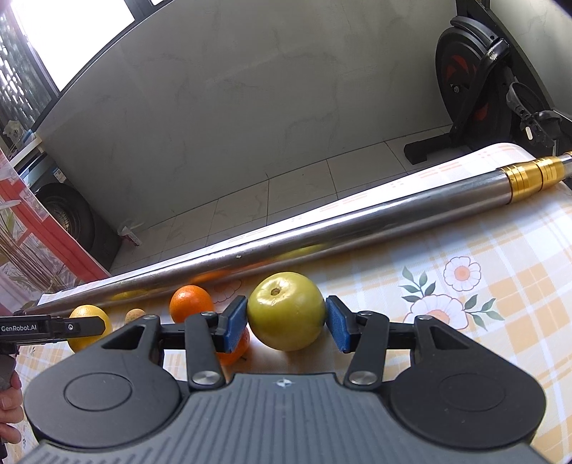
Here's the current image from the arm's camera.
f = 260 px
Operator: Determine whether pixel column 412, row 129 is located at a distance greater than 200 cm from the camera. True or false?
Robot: false
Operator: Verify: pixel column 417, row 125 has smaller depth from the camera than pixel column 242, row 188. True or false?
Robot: true
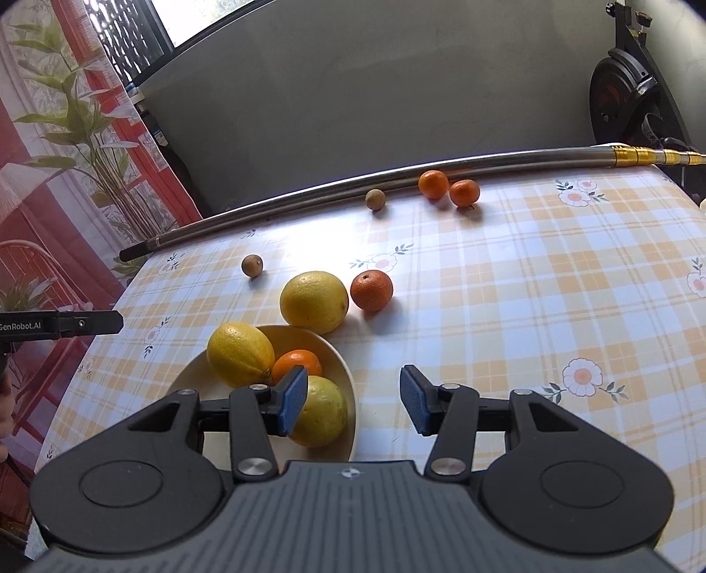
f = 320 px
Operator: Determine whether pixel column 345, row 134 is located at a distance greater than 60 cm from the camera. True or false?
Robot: true
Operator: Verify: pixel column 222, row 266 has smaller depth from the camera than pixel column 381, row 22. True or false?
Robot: true
